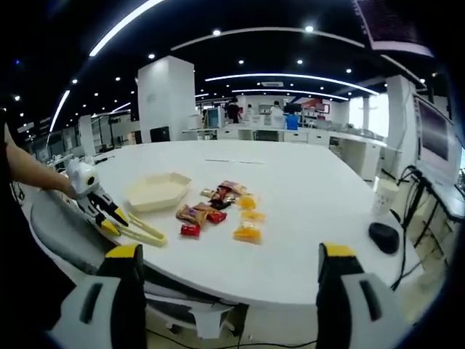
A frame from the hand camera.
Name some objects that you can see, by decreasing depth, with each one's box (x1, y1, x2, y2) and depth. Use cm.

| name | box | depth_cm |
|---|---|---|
| wall-mounted screen | [315, 103, 330, 113] | 400.0 |
| gray chair | [315, 119, 332, 130] | 328.9 |
| gray chair | [331, 122, 343, 132] | 301.3 |
| beige tray | [127, 172, 191, 212] | 44.2 |
| brown candy packet | [219, 181, 247, 196] | 42.2 |
| brown candy packet | [193, 203, 219, 212] | 34.6 |
| red wrapped candy | [207, 212, 227, 224] | 31.0 |
| brown candy packet | [176, 205, 209, 228] | 30.8 |
| red wrapped candy | [181, 225, 201, 238] | 27.7 |
| orange candy packet | [233, 222, 262, 244] | 26.7 |

